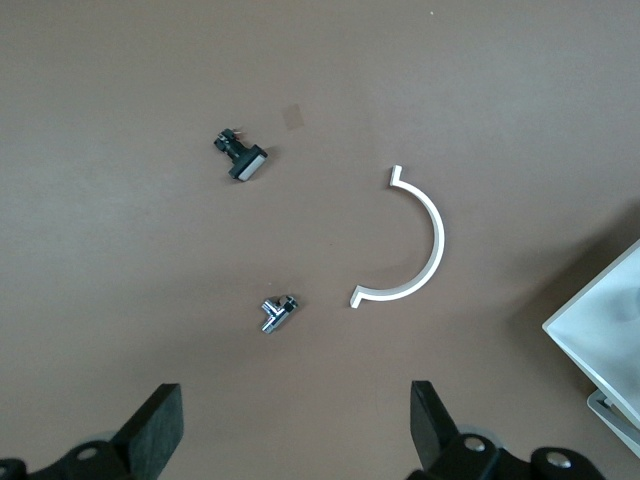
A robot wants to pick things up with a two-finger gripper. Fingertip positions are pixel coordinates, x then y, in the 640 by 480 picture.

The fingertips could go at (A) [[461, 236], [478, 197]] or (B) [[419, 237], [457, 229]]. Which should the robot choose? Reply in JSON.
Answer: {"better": "B", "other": "misses"}

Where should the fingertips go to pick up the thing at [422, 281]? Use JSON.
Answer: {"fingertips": [[424, 253], [446, 259]]}

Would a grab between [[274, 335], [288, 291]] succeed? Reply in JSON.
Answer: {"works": false, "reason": "slips"}

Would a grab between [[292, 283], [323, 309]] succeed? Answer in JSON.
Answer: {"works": false, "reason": "misses"}

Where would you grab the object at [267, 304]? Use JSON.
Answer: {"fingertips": [[260, 294], [289, 323]]}

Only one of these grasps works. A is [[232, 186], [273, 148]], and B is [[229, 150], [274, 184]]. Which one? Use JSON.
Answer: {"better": "A", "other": "slips"}

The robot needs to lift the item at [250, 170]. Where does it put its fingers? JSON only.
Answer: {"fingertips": [[222, 184], [270, 136]]}

